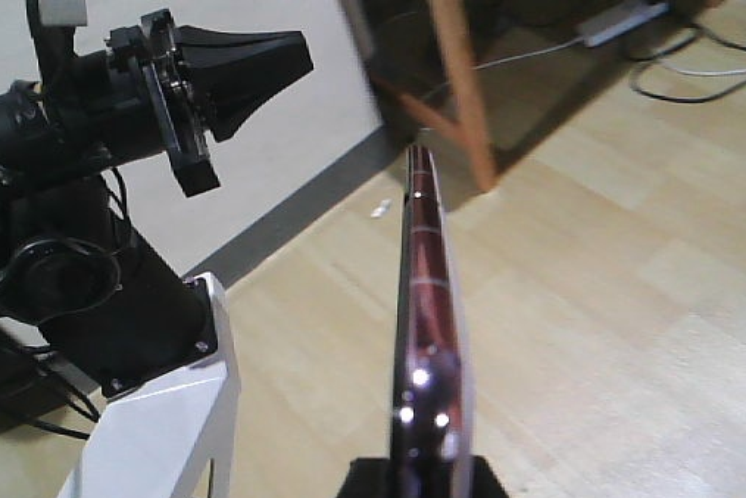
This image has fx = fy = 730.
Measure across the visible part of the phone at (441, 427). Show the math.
Actual size ≈ 1.1 cm
Opposite edges: (391, 424), (471, 430)
Size in the image = √((471 - 391)² + (430 - 424)²) = 80 px
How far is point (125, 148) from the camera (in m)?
0.410
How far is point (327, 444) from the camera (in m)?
1.377
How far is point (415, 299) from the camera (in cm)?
11.1
